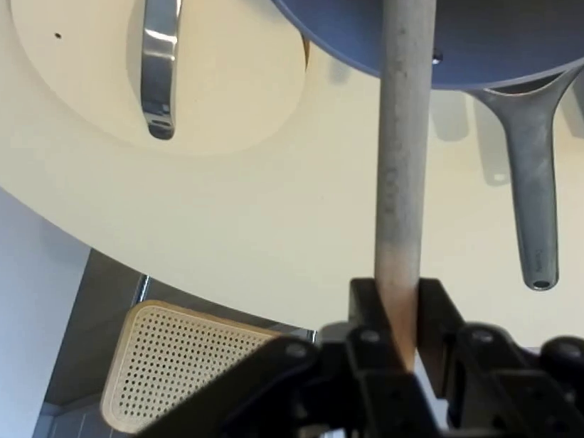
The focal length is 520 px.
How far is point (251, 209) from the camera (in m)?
0.541
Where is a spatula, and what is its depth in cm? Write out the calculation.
Position in the image: (405, 156)
Edges: (377, 183), (424, 185)
Span in the image = √((424 - 377)² + (185 - 183)²) = 47 px
True span ≈ 1.3 cm
Distance from the camera = focal length × true span / span in the image = 520 × 1.3 / 47 = 14.4 cm
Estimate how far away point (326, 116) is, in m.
0.432
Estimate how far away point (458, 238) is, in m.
0.569
